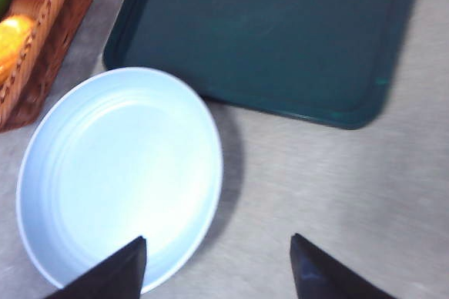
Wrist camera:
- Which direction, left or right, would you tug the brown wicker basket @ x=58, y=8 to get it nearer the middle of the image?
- right
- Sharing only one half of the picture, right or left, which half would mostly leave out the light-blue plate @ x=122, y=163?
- right
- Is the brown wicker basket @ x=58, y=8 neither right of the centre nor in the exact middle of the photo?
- yes
